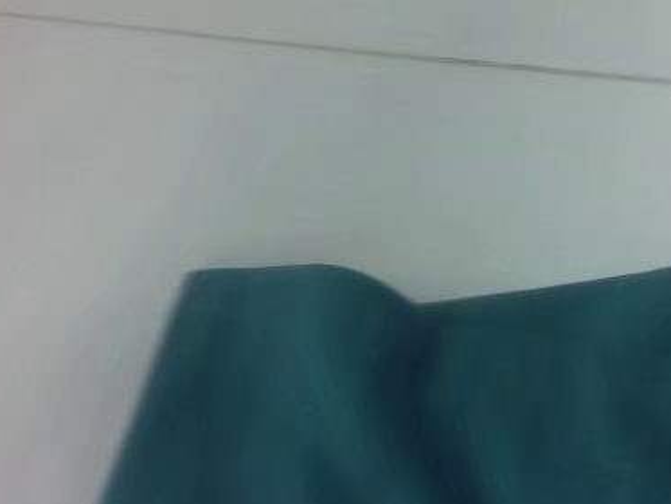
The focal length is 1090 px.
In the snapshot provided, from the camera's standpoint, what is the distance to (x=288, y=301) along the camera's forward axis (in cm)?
39.2

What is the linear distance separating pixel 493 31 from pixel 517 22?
0.010 metres

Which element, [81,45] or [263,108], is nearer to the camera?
[263,108]

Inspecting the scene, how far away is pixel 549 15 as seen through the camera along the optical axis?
0.444 metres

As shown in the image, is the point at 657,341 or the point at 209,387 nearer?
the point at 657,341

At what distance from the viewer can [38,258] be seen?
484 millimetres

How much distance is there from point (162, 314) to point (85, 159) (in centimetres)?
11.1

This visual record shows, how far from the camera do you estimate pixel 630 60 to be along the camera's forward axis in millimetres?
412

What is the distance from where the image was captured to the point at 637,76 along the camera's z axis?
40.6 centimetres

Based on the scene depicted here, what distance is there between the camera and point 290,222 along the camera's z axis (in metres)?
0.436

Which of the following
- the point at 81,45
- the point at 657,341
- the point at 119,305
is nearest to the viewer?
the point at 657,341

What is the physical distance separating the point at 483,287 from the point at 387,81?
0.119 m

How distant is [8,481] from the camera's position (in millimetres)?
418

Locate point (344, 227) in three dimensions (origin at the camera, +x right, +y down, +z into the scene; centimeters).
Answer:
(0.3, -0.9, 42.2)

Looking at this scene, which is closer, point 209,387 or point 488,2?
point 209,387

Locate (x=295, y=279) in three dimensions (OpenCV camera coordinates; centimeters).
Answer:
(-1.4, 1.0, 39.6)

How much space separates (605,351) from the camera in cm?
34.3

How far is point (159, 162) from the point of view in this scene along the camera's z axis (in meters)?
0.489

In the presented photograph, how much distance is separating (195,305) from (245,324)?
0.085 feet

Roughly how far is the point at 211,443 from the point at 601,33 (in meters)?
0.216

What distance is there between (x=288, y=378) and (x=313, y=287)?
1.37 inches

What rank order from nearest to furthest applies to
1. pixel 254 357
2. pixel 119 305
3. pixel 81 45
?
pixel 254 357 < pixel 119 305 < pixel 81 45

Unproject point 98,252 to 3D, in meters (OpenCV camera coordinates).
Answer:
(-0.099, 0.001, 0.471)
